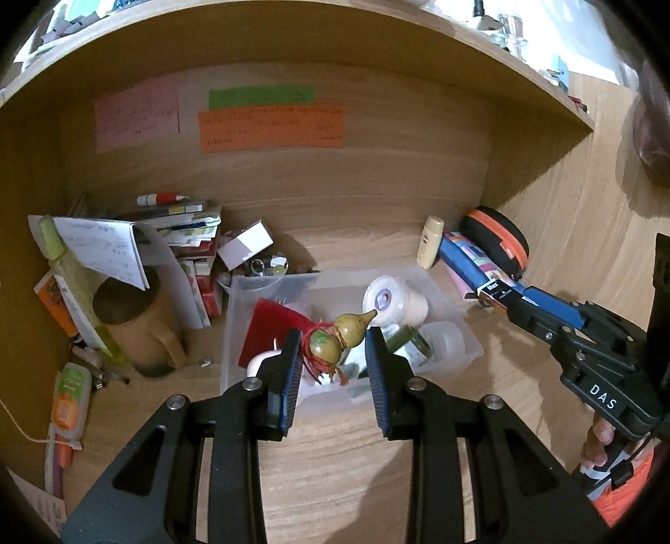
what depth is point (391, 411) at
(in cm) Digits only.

6.7

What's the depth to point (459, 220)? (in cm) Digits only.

49.1

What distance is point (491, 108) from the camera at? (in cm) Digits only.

35.5

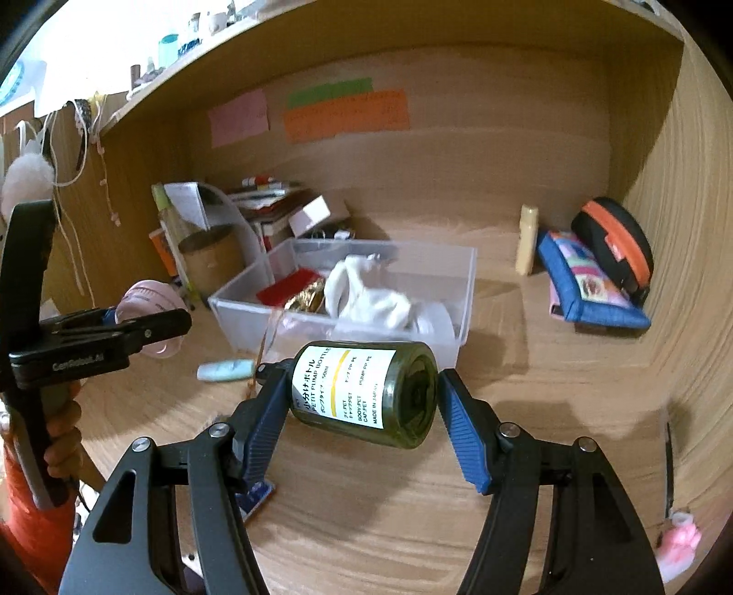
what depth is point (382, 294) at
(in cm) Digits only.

23.2

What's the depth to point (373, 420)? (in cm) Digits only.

8.7

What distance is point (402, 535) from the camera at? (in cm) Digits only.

13.7

